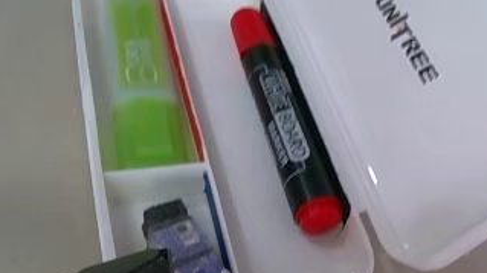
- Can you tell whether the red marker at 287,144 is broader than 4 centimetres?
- Nope.
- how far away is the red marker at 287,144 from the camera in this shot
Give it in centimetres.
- I'd say 23.4 centimetres.
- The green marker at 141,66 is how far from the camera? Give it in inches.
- It's roughly 9.8 inches from the lens.
